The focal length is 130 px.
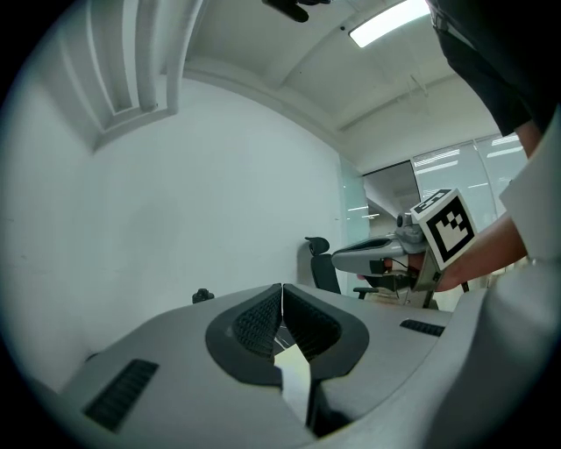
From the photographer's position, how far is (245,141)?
37.96 inches

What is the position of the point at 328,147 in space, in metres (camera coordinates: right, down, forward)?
(0.666, -1.103, 1.708)

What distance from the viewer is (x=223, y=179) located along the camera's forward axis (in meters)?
0.830

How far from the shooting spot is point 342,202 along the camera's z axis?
1.663 metres

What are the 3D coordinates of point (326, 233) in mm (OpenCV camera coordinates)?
(481, 108, 1394)

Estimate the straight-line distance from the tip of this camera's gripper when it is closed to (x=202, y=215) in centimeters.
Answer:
78.9

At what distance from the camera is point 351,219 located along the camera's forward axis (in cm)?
174.3

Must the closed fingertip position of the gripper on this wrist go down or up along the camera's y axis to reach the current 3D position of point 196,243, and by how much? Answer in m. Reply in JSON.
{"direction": "down", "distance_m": 0.060}

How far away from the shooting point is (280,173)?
112.5 cm

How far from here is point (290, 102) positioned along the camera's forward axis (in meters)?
1.437

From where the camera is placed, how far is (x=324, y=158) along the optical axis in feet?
5.241

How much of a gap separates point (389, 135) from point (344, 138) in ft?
2.696

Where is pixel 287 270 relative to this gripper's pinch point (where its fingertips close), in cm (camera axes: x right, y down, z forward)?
(3.9, 32.5, 92.5)

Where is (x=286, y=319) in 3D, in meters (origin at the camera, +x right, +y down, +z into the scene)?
(0.003, 0.077, 0.093)

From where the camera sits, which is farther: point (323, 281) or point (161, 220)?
point (323, 281)

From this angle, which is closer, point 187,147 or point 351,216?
point 187,147

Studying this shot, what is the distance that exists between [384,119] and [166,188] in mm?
3050

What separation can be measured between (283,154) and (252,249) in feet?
3.001

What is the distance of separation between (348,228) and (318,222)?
0.628 m

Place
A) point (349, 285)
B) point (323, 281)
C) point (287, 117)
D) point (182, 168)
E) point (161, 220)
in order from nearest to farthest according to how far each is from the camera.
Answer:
point (161, 220) < point (182, 168) < point (323, 281) < point (287, 117) < point (349, 285)

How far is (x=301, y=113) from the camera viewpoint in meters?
1.565

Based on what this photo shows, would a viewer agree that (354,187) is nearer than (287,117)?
No

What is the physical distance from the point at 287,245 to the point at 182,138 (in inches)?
43.68

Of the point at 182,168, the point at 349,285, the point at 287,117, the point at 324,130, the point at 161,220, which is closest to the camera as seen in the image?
the point at 161,220

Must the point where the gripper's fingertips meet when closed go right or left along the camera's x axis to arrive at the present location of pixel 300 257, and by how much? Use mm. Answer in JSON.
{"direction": "right", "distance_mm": 149}

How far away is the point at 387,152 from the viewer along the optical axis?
1769 millimetres

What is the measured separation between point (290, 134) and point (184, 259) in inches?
58.82
